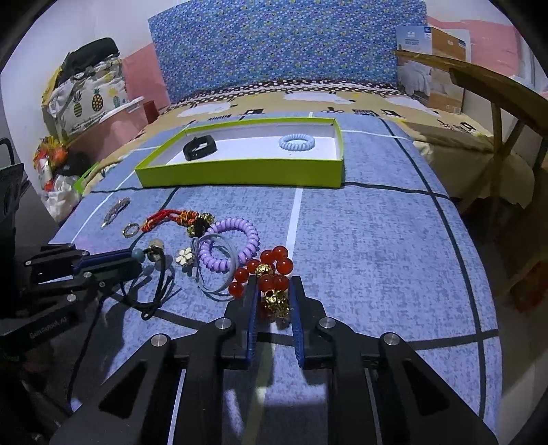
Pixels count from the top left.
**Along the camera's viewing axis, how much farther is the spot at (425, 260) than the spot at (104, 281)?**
2.5 cm

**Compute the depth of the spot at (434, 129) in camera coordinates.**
51.8 cm

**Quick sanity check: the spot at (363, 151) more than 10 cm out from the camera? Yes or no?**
yes

